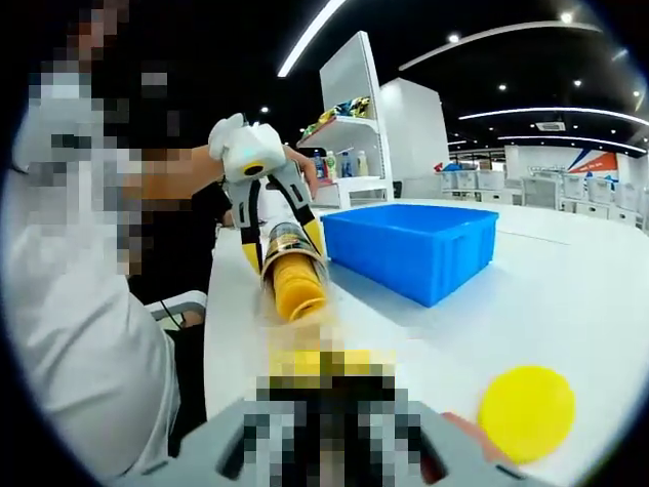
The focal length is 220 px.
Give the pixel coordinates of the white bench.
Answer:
(570, 305)

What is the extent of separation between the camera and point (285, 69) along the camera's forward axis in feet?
6.605

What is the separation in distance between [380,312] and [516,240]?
1.153 feet

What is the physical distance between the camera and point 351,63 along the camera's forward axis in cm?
118.1

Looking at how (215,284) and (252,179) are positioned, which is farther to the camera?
(215,284)

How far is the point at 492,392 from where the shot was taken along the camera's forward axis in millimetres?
76

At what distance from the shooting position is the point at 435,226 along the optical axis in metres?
0.324

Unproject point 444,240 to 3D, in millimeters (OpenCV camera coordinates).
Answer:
(101, -3, 163)

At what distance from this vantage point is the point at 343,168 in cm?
150.4

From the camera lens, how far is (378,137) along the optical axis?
1192mm

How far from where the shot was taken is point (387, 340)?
15.5cm

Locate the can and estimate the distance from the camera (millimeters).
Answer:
[290,266], 206 millimeters

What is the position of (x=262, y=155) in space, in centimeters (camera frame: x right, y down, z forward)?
(-6.3, -9.0, 20.2)

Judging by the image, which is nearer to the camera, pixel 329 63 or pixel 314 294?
pixel 314 294

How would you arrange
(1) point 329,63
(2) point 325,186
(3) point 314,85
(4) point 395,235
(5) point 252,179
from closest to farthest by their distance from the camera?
(4) point 395,235
(5) point 252,179
(2) point 325,186
(1) point 329,63
(3) point 314,85

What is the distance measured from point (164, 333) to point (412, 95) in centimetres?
354.7

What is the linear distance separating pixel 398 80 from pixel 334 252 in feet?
10.553

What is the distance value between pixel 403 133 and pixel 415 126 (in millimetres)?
253

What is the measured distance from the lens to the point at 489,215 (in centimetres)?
21.1

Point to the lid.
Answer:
[526,412]
